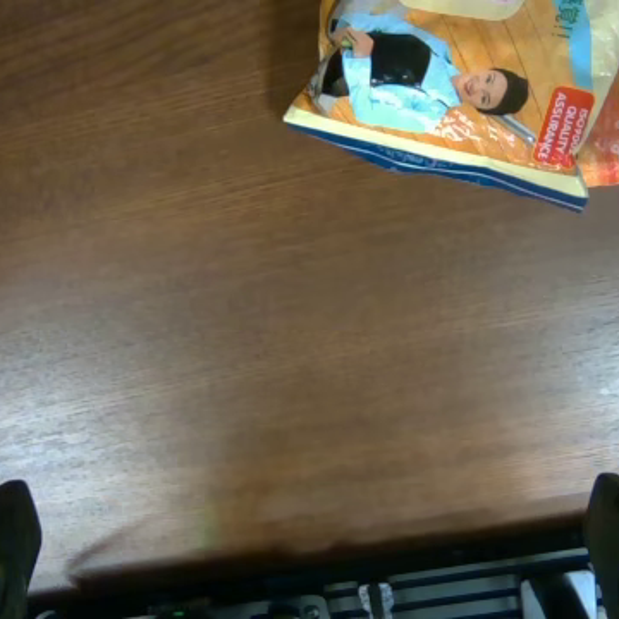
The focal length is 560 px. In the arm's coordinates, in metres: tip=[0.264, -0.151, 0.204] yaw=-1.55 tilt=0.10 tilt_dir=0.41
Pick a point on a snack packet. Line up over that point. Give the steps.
Snack packet: at (458, 88)
Going straight down, the gripper lands at: (331, 231)
Offset right in the image ≈ 0.048 m
Offset up in the image ≈ 0.070 m
Image right, in the arm's axes = (cos(yaw), sin(yaw)) = (cos(-1.55), sin(-1.55)) = (0.021, -1.000)
Image up, in the arm's axes = (-sin(yaw), cos(yaw)) = (1.000, 0.021)
Move = offset right × image right + offset up × image up = 0.048 × (0.021, -1.000) + 0.070 × (1.000, 0.021) = (0.071, -0.047) m
New position = tip + move = (0.264, -0.151) + (0.071, -0.047) = (0.335, -0.198) m
Length of the move = √(0.071² + (-0.047)²) = 0.085 m
Lined up to begin with (within 0.02 m)? 0.085 ≥ 0.02, so no
